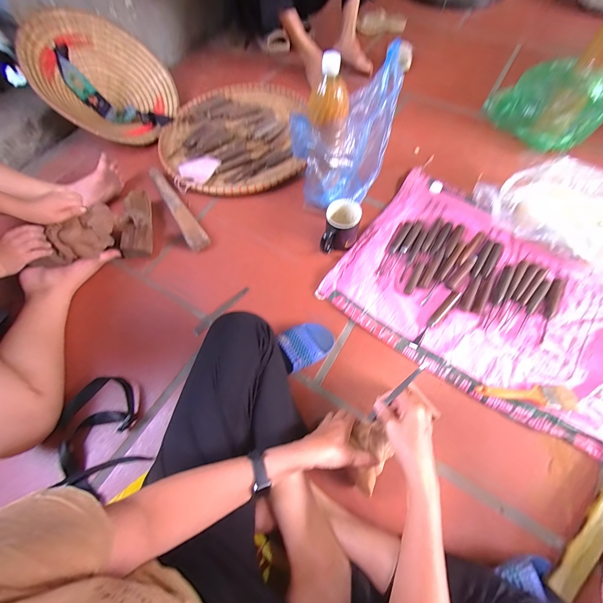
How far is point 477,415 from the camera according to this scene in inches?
21.02

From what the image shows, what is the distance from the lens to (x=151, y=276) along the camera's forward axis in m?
0.717

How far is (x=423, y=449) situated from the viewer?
1.274 feet

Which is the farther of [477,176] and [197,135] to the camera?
[197,135]

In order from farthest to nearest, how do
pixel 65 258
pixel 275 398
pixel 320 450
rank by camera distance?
pixel 65 258, pixel 275 398, pixel 320 450

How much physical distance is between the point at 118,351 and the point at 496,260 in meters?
0.905

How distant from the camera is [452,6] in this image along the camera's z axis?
1.243 m

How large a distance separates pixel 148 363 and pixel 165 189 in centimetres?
48.2

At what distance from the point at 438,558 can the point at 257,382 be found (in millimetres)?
315

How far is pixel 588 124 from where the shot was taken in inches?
28.86

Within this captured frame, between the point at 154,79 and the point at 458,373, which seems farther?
the point at 154,79

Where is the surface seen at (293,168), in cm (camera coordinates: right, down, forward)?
(-2.4, -39.2, 82.6)

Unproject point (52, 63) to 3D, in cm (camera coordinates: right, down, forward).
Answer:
(-75.5, -72.4, 84.9)

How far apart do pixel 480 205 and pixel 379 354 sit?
1.629 feet

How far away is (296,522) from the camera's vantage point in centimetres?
40.1

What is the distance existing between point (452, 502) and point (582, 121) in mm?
979

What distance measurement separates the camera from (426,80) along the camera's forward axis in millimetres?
1027

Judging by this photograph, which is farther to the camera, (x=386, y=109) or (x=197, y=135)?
(x=197, y=135)

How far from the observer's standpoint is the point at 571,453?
502 millimetres

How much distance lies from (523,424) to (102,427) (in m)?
0.807

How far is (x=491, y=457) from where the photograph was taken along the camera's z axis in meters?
0.502

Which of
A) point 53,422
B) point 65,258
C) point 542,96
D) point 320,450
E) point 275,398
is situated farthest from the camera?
point 542,96

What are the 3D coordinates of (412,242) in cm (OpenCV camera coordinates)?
(27.9, -14.8, 70.4)
